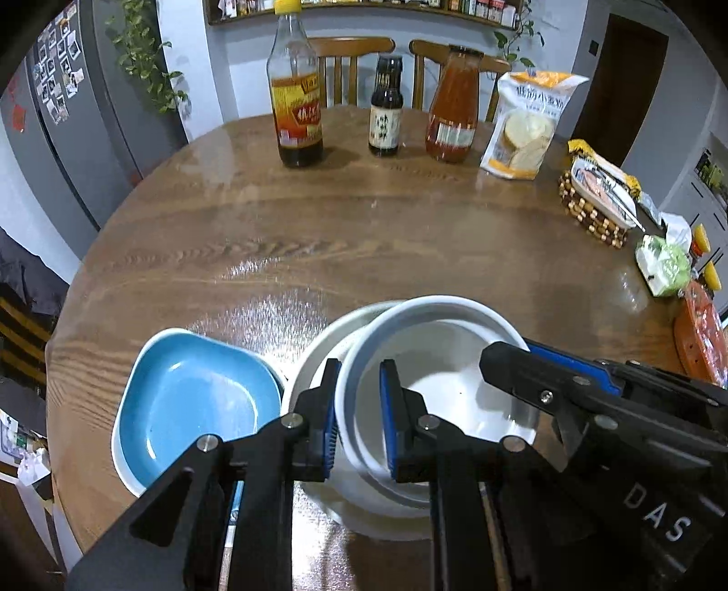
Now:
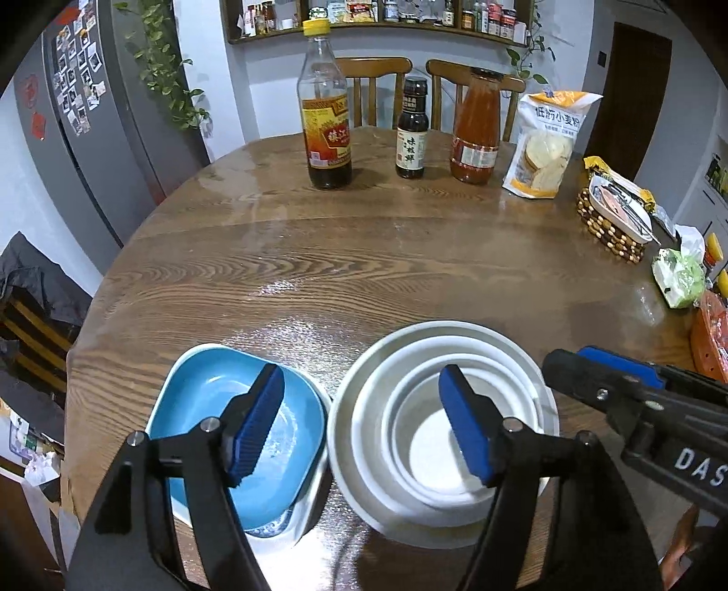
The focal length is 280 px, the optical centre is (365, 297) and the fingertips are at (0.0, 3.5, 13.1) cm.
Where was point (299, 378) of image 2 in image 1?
[257, 363]
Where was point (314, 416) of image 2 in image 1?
[272, 402]
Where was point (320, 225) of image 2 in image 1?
[289, 205]
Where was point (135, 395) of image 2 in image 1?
[109, 384]
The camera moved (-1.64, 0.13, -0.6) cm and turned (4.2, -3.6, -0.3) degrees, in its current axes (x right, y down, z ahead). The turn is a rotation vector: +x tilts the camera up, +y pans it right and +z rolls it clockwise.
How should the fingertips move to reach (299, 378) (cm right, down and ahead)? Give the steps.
Same point in image 1: (257, 363)
Lens distortion: too large to triangulate
Depth by eye ≈ 18.2 cm
Right of the camera ≈ -4.5 cm
Down from the camera ≈ 5.5 cm
From the fingertips = (right, down, depth) - fingertips = (-4.5, 5.5, 18.2) - (0.0, 3.5, 13.1) = (-4.5, 2.0, 5.1) cm
Would closing now pinch that exact spot? no
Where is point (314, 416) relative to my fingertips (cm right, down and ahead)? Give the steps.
Same point in image 1: (272, 402)
Lens distortion: too large to triangulate
Depth by eye ≈ 16.9 cm
Right of the camera ≈ -3.4 cm
Down from the camera ≈ 7.7 cm
From the fingertips = (right, down, depth) - fingertips = (-3.4, 7.7, 16.9) - (0.0, 3.5, 13.1) = (-3.4, 4.2, 3.8) cm
Would closing now pinch that exact spot? no
